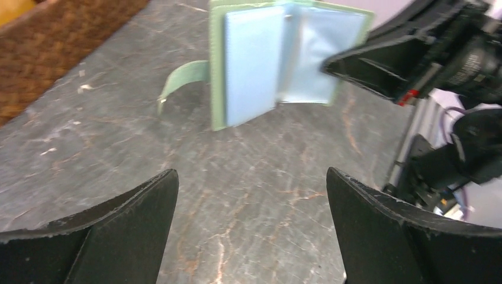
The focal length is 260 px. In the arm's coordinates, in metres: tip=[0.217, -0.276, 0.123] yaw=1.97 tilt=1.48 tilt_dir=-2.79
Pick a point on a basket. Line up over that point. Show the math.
Basket: pixel (56, 34)
Going straight down, the gripper lands at: (201, 225)
Error right in the picture ≈ -0.151 m
Error up in the picture ≈ 0.124 m
Picture right, in the arm's axes = (cos(yaw), sin(yaw)) = (cos(1.97), sin(1.97)) = (-0.389, 0.921)
Picture up, in the arm's axes = (-sin(yaw), cos(yaw)) = (-0.921, -0.389)
Move = error right × picture right + error up × picture up = -0.151 × (-0.389, 0.921) + 0.124 × (-0.921, -0.389) = (-0.055, -0.187) m
New position = tip + move = (0.217, -0.276) + (-0.055, -0.187) = (0.162, -0.463) m
Distance to move = √((-0.055)² + (-0.187)²) = 0.195 m
Already lined up (within 0.02 m)? 0.195 ≥ 0.02, so no
